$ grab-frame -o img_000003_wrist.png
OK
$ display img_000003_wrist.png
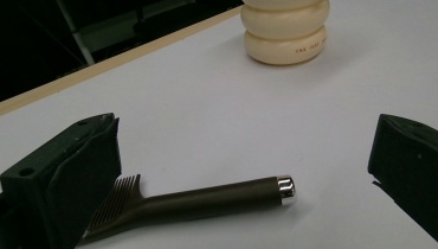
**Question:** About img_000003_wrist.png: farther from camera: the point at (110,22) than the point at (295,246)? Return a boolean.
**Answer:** True

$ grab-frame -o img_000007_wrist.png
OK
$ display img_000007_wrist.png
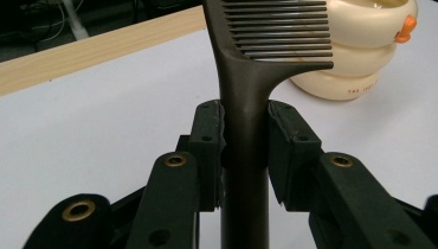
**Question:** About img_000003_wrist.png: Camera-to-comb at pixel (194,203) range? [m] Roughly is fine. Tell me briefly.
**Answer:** Looks like 0.16 meters.

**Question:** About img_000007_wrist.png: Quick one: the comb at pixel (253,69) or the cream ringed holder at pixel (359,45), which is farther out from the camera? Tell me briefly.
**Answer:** The cream ringed holder is further away.

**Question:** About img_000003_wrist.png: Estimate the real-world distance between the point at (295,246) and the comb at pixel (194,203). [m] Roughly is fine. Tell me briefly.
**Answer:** I'd say 0.07 meters.

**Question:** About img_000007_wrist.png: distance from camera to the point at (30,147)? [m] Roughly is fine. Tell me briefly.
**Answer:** It's 0.22 meters away.

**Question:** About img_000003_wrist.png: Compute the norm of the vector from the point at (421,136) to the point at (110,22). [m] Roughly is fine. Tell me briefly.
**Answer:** roughly 1.69 meters

